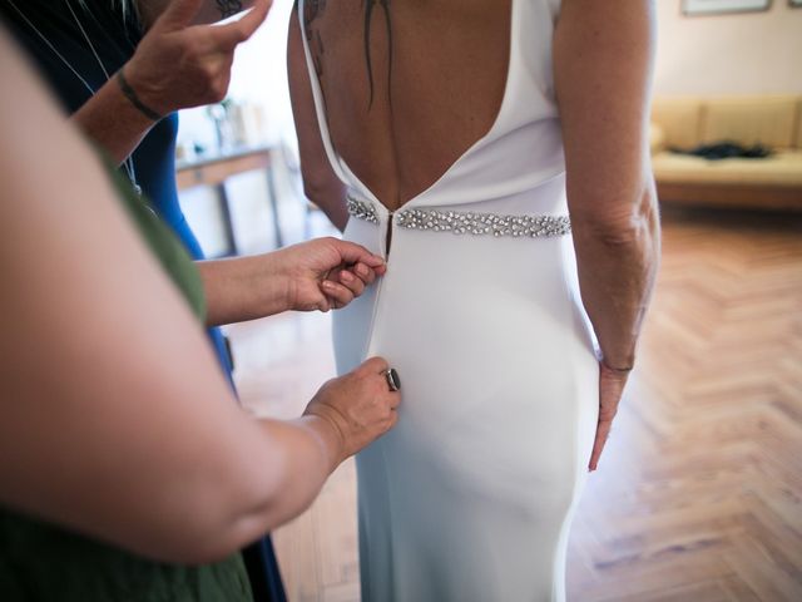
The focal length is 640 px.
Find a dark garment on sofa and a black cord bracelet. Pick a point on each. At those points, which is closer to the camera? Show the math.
Dark garment on sofa: pixel (726, 151), depth ≈ 320.3 cm
Black cord bracelet: pixel (135, 98), depth ≈ 63.9 cm
Comparison: 63.9 < 320.3
Closer: black cord bracelet
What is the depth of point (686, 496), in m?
1.335
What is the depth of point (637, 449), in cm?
148.8
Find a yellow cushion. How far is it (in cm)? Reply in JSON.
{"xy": [751, 121], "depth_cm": 336.2}
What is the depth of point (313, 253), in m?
0.707
